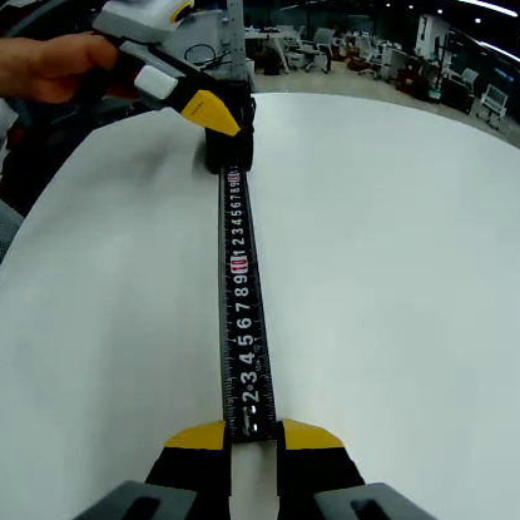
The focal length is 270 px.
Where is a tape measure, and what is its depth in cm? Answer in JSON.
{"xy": [249, 414], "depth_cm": 11.1}
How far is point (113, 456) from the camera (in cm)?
11.5
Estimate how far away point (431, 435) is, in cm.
11.5
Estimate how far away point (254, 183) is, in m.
0.225
